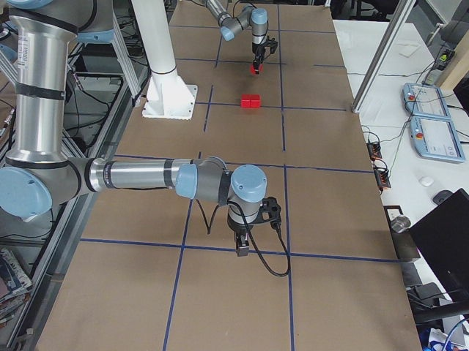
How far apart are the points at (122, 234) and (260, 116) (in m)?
0.87
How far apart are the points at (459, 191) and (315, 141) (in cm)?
64.1
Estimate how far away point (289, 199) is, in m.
1.14
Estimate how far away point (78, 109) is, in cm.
245.1
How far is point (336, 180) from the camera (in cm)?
120.1
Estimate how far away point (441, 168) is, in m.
1.36
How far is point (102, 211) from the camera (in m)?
1.11
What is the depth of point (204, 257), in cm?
100.3
